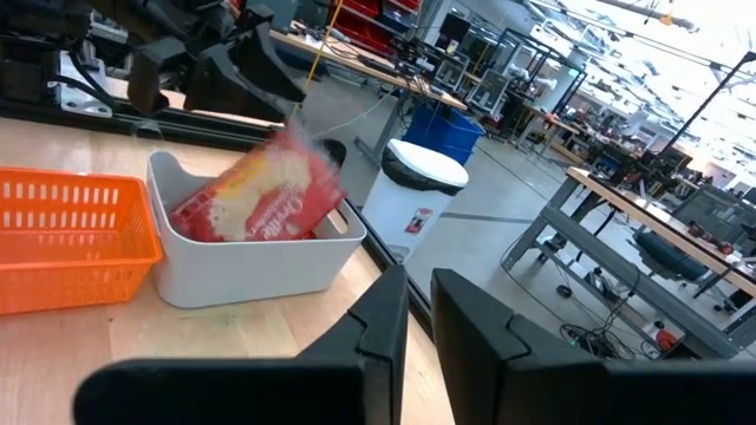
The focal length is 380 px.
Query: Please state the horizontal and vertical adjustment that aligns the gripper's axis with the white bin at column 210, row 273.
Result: The in-plane displacement from the gripper axis to the white bin at column 210, row 273 amounts to 147 millimetres left and 96 millimetres down.
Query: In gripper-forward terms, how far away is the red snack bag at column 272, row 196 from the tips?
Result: 267 millimetres.
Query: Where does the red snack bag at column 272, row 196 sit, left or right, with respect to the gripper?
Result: Hmm, left.
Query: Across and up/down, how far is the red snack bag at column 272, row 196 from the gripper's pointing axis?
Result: The gripper should go 119 millimetres left and 62 millimetres down.
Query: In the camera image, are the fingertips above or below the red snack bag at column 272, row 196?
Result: In the camera image, the fingertips are below the red snack bag at column 272, row 196.
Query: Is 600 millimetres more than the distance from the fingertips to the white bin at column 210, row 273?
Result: yes
